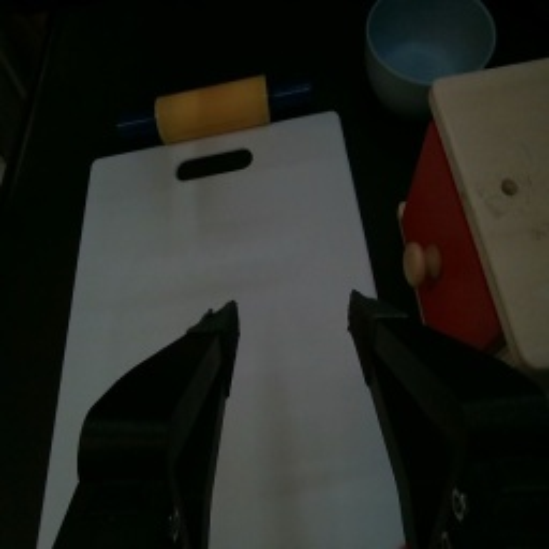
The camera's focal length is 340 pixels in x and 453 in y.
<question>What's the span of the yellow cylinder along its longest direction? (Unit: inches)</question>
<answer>4 inches end to end.</answer>
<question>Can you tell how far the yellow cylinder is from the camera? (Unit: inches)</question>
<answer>Somewhere near 13 inches.</answer>
